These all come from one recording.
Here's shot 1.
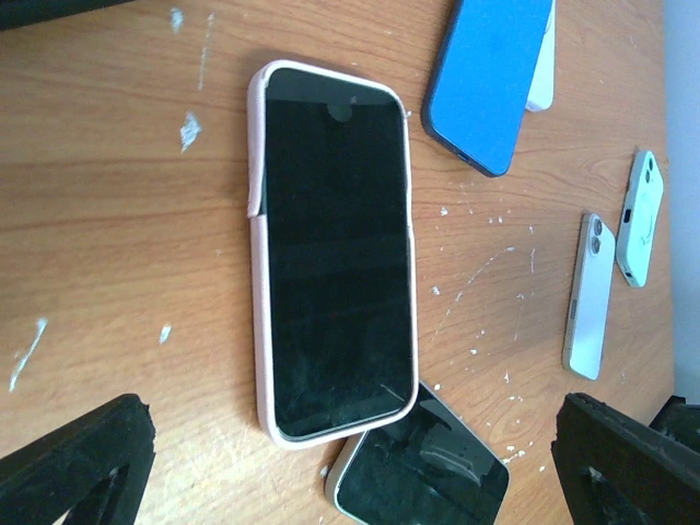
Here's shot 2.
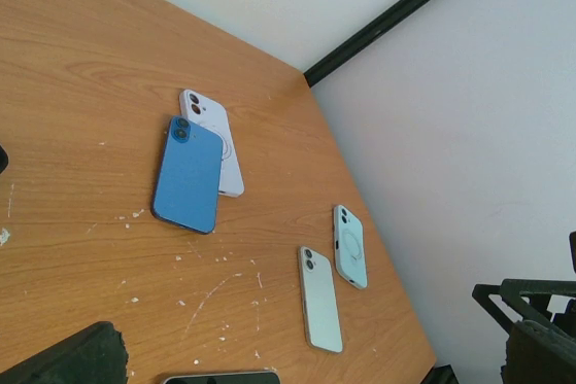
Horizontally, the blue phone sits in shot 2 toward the left.
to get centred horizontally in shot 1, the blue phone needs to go left.
